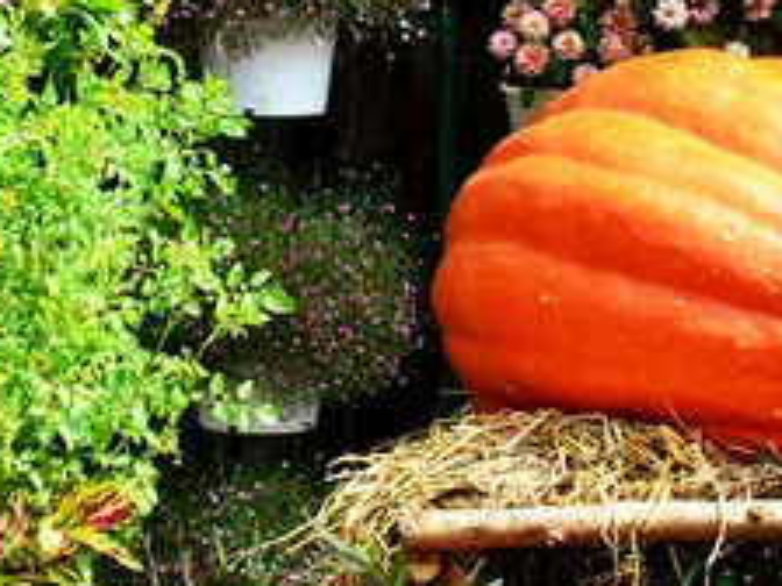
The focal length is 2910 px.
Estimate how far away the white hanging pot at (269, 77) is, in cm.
509.4
